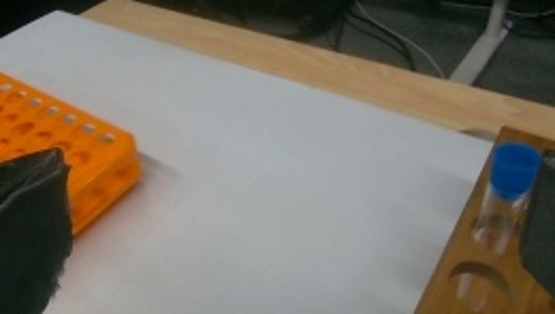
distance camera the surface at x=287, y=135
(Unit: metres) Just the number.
0.391

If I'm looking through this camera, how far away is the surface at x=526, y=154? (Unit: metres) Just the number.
0.183

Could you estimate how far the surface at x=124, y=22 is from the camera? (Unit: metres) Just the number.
0.610

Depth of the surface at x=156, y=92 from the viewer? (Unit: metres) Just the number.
0.450

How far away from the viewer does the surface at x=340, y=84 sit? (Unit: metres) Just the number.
0.478

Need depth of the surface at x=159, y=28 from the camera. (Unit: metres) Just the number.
0.590

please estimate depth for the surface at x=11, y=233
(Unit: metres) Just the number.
0.066

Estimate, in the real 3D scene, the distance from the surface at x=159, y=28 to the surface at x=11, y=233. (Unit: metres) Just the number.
0.566

